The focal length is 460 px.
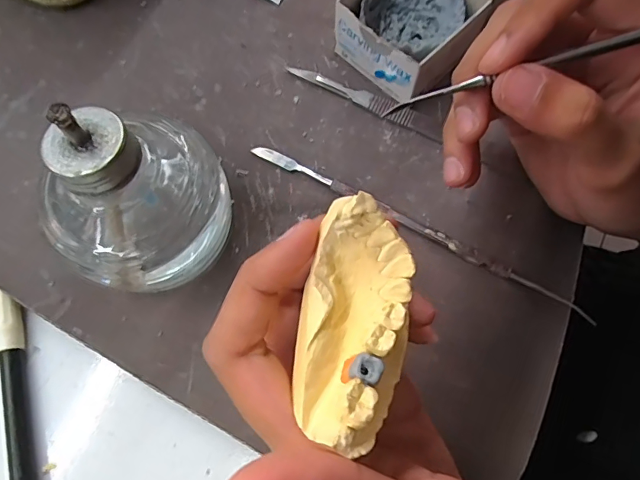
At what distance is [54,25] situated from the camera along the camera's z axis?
261mm

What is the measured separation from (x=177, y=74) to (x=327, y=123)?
3.42 inches

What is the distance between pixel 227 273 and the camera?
215mm

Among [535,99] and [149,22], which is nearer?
[535,99]

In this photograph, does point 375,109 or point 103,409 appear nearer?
point 103,409

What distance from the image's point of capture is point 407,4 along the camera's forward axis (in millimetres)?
245

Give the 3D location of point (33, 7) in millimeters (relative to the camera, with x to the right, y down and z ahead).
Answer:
(-162, -131, 261)

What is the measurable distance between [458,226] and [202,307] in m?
0.126

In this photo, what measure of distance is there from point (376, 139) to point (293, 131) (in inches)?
1.70

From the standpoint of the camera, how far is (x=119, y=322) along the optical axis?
208 millimetres

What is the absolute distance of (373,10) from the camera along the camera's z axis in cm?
24.3

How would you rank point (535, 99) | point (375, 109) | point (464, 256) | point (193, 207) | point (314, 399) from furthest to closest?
1. point (375, 109)
2. point (464, 256)
3. point (193, 207)
4. point (535, 99)
5. point (314, 399)

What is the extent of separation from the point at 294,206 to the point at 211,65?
95 millimetres

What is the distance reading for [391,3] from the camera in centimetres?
24.6

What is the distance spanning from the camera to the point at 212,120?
0.796ft

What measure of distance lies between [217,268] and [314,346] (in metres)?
0.105

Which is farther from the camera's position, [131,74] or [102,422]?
[131,74]

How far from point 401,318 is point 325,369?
0.080 feet

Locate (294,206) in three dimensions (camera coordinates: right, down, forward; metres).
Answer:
(-0.012, -0.016, 0.227)

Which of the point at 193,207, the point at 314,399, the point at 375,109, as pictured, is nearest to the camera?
the point at 314,399

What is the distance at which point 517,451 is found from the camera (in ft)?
0.647

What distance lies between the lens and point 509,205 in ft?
0.736

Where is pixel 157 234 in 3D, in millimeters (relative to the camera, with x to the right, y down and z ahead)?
(-63, -2, 179)
